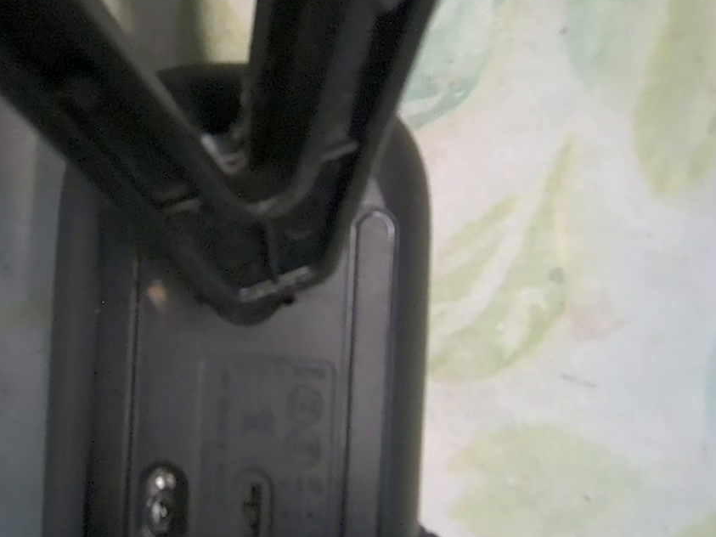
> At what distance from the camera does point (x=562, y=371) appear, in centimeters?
Around 10.7 centimeters.
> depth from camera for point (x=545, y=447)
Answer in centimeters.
Point (x=545, y=447) sits about 10.7 centimeters away.
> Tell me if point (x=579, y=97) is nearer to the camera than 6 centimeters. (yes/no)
No.
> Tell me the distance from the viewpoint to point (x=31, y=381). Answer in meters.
Roughly 0.090 meters from the viewpoint.
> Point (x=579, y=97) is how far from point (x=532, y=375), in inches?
Somewhere around 1.7 inches.
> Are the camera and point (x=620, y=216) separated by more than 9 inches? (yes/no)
No.
